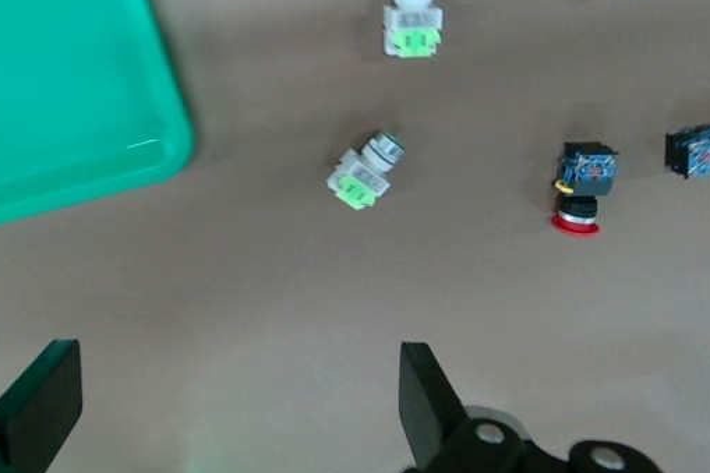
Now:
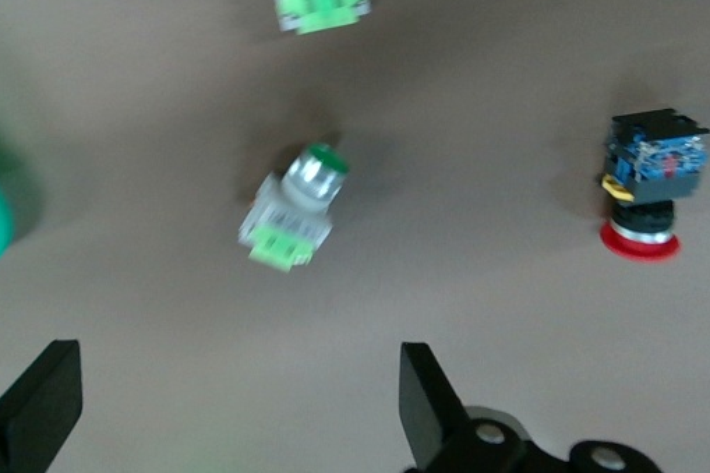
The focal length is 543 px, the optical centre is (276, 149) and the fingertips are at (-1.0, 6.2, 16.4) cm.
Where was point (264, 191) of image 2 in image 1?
[348, 156]
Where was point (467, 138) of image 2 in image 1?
[476, 143]
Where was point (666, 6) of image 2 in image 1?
[597, 78]
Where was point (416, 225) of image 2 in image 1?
[436, 198]
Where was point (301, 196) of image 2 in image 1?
[377, 159]
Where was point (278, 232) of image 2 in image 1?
[357, 181]
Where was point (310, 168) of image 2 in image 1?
[385, 142]
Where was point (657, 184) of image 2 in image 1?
[587, 184]
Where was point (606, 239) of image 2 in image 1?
[554, 221]
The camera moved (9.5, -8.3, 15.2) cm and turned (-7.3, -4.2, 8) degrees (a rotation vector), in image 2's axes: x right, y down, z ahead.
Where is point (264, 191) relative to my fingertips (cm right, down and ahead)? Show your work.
Same point in image 1: (348, 156)
Lens distortion: small
Corrected for the turn = (348, 156) rotated by (7.3, 4.2, -8) degrees = (385, 73)
Shift in x = 385 − 264 = 121 px
Pixels from centre = 385 − 276 = 109 px
Depth = (focal length × move right − pixels from centre × move ahead) / shift = (543 × 9.5 − 109 × 15.2) / 121 = (5158.5 − 1656.8) / 121 = 3501.7 / 121 = 28.9 cm
Right of the camera = (x − centre x) × depth / focal length = (264 − 276) × 28.9 / 543 = -0.6 cm
Down from the camera = (y − centre y) × depth / focal length = (191 − 149) × 28.9 / 543 = 2.2 cm
From the fingertips = (right, down, depth) − fingertips = (-0.6, 2.2, 28.9) − (-1.0, 6.2, 16.4) = (0.4, -4.0, 12.5) cm
Between the fingers? no
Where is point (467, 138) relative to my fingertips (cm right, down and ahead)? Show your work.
Same point in image 1: (476, 143)
Lens distortion: small
Corrected for the turn = (476, 143) rotated by (7.3, 4.2, -8) degrees = (518, 40)
Shift in y = 40 − 138 = -98 px
Pixels from centre = 40 − 149 = -109 px
Depth = (focal length × move down − pixels from centre × move ahead) / shift = (543 × (-8.3) − (-109) × 15.2) / (-98) = (-4506.9 − (-1656.8)) / (-98) = -2850.1 / (-98) = 29.1 cm
Right of the camera = (x − centre x) × depth / focal length = (467 − 276) × 29.1 / 543 = 10.2 cm
Down from the camera = (y − centre y) × depth / focal length = (138 − 149) × 29.1 / 543 = -0.6 cm
From the fingertips = (right, down, depth) − fingertips = (10.2, -0.6, 29.1) − (-1.0, 6.2, 16.4) = (11.2, -6.8, 12.7) cm
Between the fingers? no
